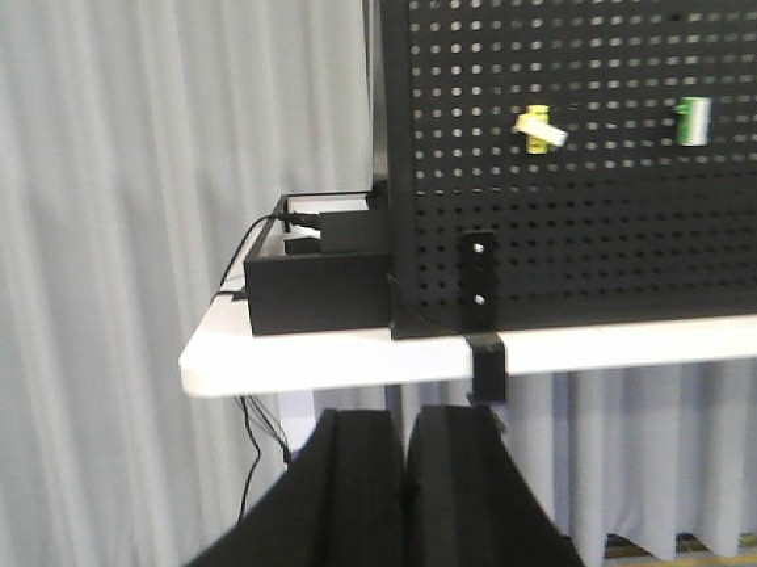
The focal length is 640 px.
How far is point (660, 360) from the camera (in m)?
0.564
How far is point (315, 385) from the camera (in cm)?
54.3
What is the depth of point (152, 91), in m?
1.189
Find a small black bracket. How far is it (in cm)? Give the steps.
Pixel: (476, 243)
Edges: (461, 318), (495, 316)
Size in pixels = √((495 - 461)² + (318 - 316)²) = 34 px
True size ≈ 3.0 cm
Depth = focal length × true size / size in pixels = 640 × 3.0 / 34 = 56.5 cm
